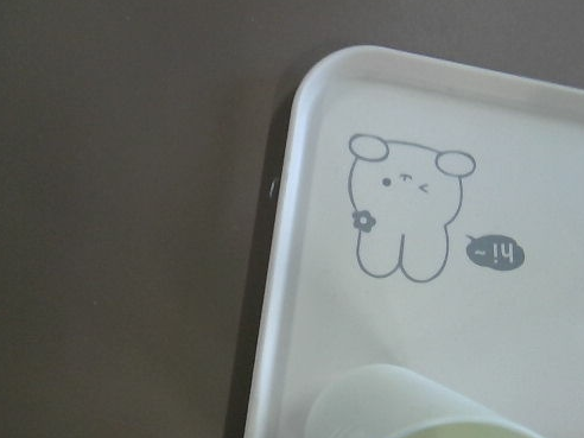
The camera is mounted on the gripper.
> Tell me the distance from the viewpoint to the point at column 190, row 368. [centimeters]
It's roughly 22 cm from the lens.
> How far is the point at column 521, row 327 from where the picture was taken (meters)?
Roughly 0.25 m from the viewpoint.
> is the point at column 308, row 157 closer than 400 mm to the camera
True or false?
true
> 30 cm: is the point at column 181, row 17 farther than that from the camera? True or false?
false
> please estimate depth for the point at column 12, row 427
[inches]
It's about 8 in away.
